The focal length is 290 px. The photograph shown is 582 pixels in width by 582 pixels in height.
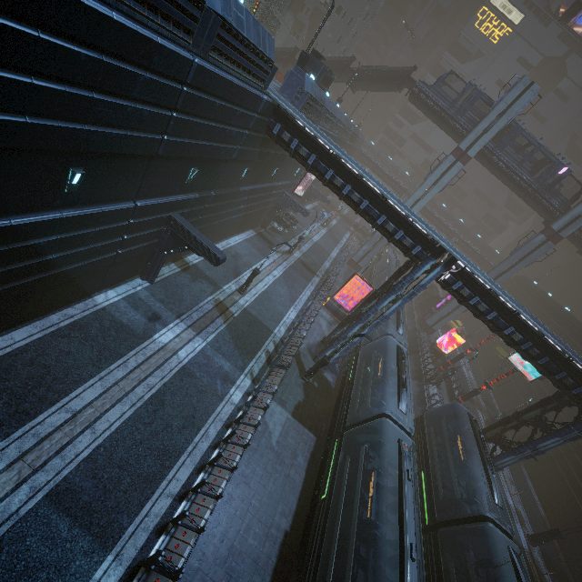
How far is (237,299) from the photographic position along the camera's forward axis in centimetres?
2194

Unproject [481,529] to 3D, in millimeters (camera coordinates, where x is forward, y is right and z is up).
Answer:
(14195, 9293, -11645)

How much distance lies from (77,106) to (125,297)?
10581mm

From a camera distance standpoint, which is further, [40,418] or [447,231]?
[447,231]

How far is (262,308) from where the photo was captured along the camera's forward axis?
75.3ft

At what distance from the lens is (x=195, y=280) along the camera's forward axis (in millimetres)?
20516

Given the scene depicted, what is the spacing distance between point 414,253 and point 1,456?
64.3 ft

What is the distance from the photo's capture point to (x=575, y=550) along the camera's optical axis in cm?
2414

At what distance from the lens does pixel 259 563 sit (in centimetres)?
1145

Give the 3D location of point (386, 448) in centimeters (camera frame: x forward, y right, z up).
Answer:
(1524, 503, -826)

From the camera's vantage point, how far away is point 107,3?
6953 mm

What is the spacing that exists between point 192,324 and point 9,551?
1108cm

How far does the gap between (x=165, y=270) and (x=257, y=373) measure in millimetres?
9154

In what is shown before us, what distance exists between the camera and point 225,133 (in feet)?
46.4

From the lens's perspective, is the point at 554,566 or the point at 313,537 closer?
the point at 313,537

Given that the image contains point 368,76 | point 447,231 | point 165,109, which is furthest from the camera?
point 447,231

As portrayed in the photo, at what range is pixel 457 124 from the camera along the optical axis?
110ft

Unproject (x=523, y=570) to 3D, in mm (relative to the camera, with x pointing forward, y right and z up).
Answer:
(12477, 9962, -11989)

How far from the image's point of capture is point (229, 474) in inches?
486

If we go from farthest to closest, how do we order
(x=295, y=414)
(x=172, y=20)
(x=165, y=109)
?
1. (x=295, y=414)
2. (x=165, y=109)
3. (x=172, y=20)

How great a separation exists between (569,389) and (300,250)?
26.3 meters

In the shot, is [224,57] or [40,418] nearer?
[40,418]

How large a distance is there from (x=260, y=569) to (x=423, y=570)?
351 inches
